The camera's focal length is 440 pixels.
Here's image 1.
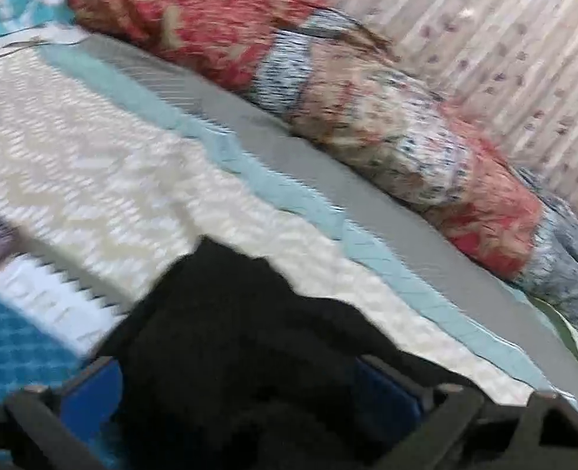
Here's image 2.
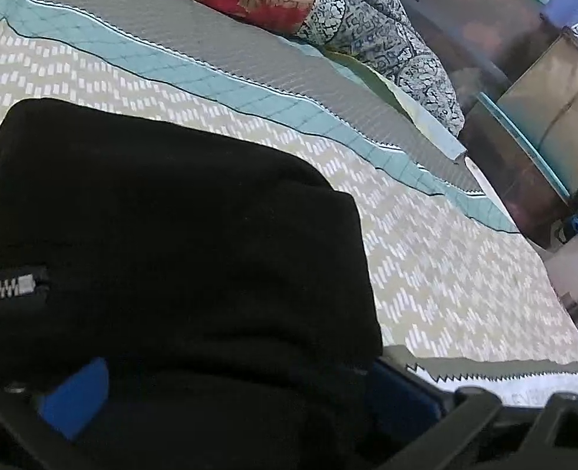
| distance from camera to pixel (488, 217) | 71.3 centimeters |
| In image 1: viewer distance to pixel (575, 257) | 92.1 centimeters |
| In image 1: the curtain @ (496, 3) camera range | 115.2 centimeters |
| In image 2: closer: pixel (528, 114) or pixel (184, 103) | pixel (184, 103) |
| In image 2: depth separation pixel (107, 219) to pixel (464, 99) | 94.4 centimeters |
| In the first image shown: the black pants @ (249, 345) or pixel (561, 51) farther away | pixel (561, 51) |
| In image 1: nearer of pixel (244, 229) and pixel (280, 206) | pixel (244, 229) |
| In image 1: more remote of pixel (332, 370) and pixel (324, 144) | pixel (324, 144) |
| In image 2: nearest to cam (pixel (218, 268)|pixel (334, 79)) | pixel (218, 268) |
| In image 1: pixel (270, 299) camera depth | 27.1 centimeters |
